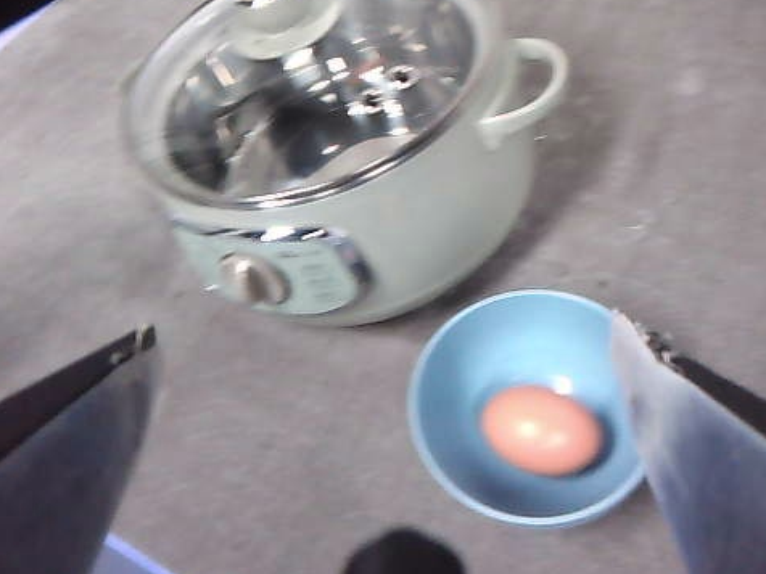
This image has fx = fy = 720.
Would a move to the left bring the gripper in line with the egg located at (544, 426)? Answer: Nope
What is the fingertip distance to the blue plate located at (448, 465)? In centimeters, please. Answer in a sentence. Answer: The Euclidean distance from the gripper fingertips to the blue plate located at (448, 465) is 24.1 centimeters.
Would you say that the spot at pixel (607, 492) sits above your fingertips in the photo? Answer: Nope.
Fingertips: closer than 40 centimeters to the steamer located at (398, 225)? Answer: Yep
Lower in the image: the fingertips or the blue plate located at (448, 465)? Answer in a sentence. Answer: The blue plate located at (448, 465) is lower in the image.
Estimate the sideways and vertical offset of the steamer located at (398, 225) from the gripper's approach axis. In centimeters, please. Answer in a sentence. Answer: To center the steamer located at (398, 225) on the tool axis, the gripper moves 0.4 centimeters to the right and 7.8 centimeters down.
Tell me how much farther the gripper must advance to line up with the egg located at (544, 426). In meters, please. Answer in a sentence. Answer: In the pointing direction, the distance still to close between the jaws and the egg located at (544, 426) is 0.175 meters.
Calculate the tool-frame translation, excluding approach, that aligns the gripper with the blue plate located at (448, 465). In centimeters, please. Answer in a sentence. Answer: The alignment correction needed for the blue plate located at (448, 465) in the gripper's own frame is 2.7 centimeters to the right and 17.2 centimeters down.
